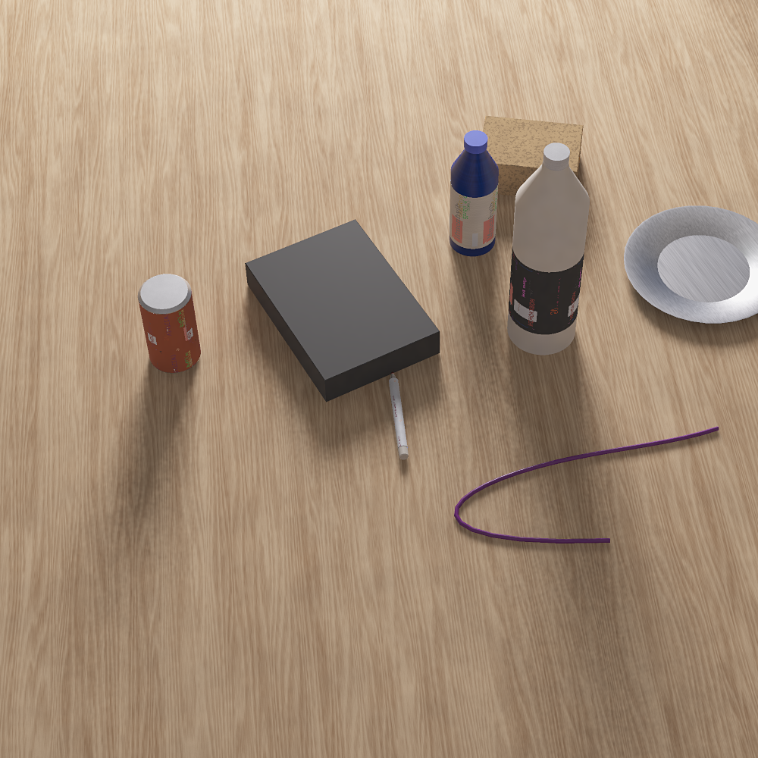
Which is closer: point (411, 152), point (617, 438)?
point (617, 438)
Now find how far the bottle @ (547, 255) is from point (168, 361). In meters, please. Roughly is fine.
0.5
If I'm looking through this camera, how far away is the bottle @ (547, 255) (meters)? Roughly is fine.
2.0
